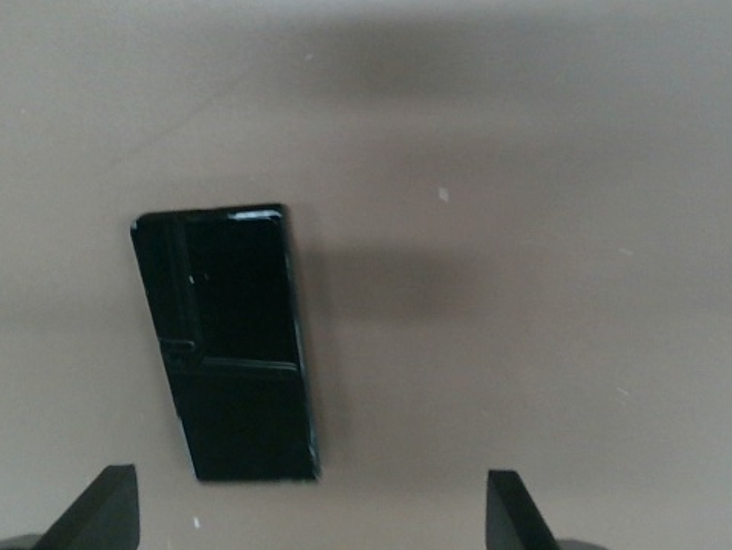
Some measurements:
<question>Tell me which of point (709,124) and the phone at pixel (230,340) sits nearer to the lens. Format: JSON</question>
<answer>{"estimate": "point (709,124)"}</answer>
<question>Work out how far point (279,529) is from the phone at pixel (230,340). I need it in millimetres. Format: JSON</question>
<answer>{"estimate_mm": 142}</answer>
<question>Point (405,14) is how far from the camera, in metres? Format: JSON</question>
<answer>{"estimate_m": 0.236}</answer>
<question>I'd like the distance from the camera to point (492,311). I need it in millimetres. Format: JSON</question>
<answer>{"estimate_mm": 293}</answer>
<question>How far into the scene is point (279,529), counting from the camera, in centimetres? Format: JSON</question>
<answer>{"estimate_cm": 36.4}</answer>
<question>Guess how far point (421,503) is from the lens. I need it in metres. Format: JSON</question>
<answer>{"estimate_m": 0.350}</answer>
